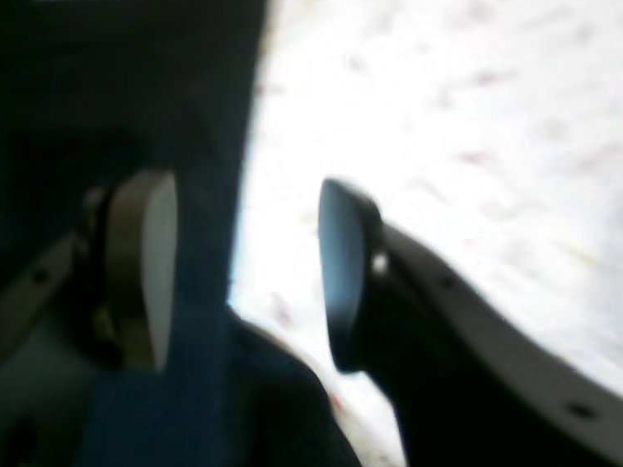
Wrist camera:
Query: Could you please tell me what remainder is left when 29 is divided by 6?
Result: A remainder of 5
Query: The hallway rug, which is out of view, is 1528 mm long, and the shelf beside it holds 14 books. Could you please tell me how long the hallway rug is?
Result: The hallway rug is 1528 mm long.
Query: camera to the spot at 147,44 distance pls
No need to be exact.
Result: 0.15 m
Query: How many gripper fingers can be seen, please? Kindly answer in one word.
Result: Two
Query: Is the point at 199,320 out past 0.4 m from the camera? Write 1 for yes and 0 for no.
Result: 0
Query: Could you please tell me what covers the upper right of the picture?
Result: A white surface with small coloured spots
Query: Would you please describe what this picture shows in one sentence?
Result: A blurry close-up shows a gripper's dark fingers in front of a dark navy, cloth-like area and a bright white surface with small coloured spots.
